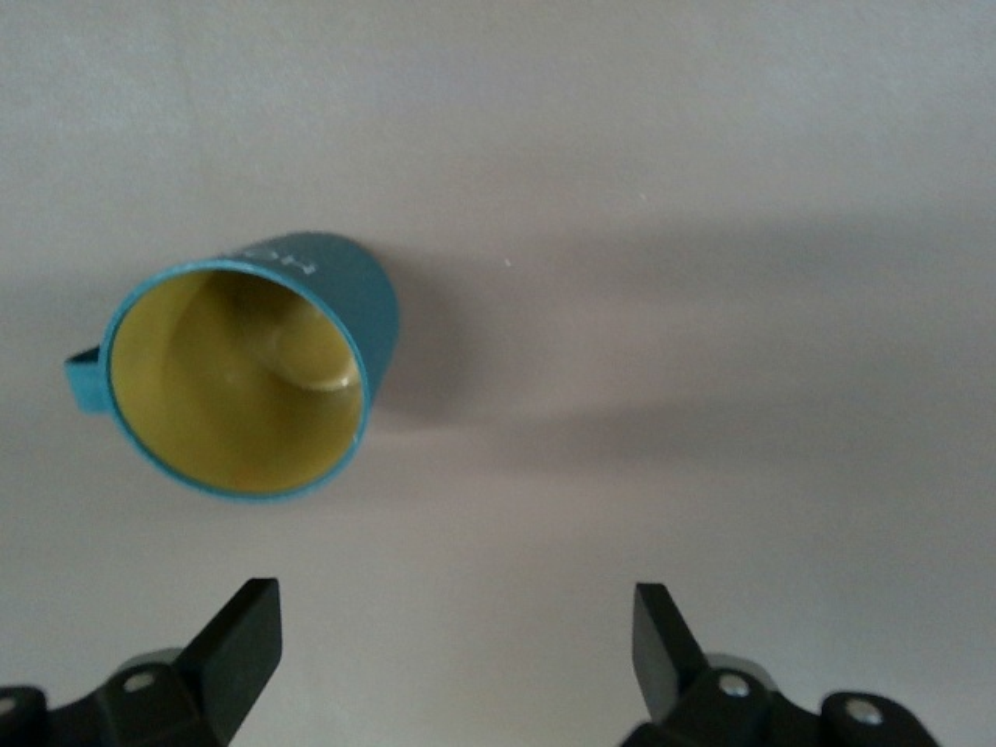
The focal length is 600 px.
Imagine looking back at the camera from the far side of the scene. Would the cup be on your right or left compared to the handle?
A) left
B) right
A
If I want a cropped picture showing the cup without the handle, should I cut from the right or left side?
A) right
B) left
B
